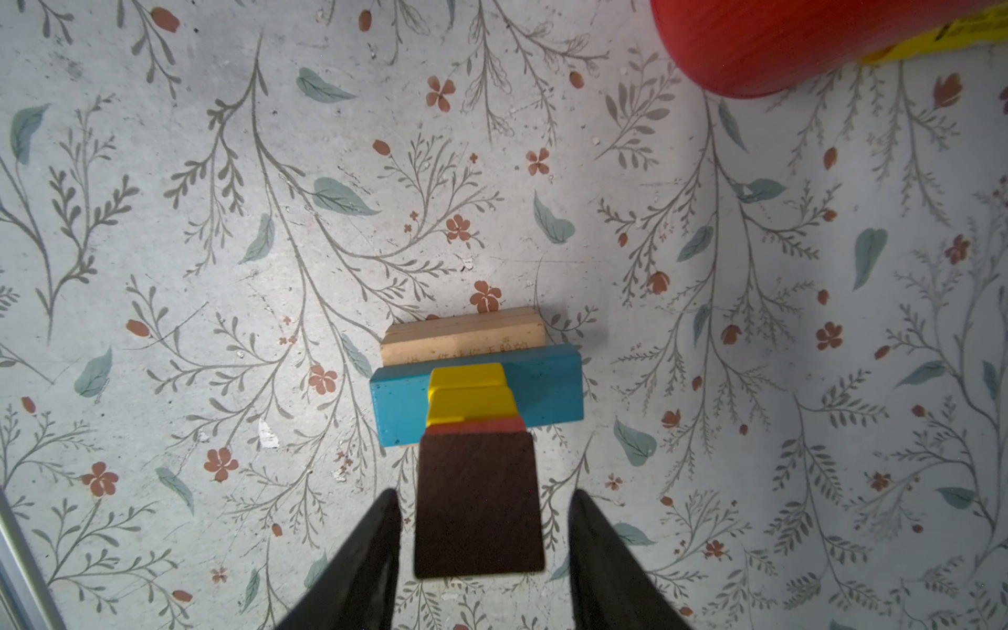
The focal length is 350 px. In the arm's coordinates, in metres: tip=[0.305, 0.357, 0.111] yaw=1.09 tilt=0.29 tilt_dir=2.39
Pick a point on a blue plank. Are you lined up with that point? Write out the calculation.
Blue plank: at (541, 370)
Going straight down, the gripper lands at: (481, 510)
Error right in the picture ~ 0.029 m
Error up in the picture ~ 0.015 m
Picture right, in the arm's axes = (cos(yaw), sin(yaw)) = (cos(1.09), sin(1.09)) = (0.462, 0.887)
Picture up, in the arm's axes = (-sin(yaw), cos(yaw)) = (-0.887, 0.462)
Move = error right * picture right + error up * picture up = 0.029 * (0.462, 0.887) + 0.015 * (-0.887, 0.462) = (0.000, 0.033) m
Goal = tip + move = (0.305, 0.357) + (0.000, 0.033) = (0.305, 0.390) m
Distance to move = sqrt(0.000**2 + 0.033**2) = 0.033 m
Lined up (within 0.02 m)? 0.033 >= 0.02, so no
